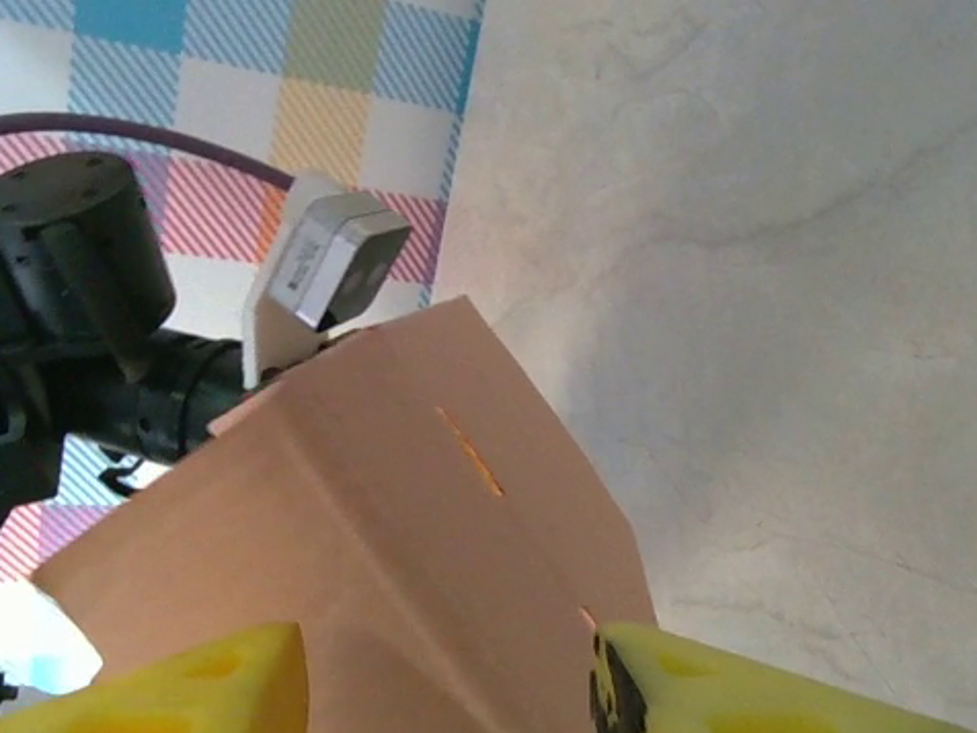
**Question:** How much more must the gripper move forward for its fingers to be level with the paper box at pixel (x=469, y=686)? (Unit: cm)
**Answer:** 0.8 cm

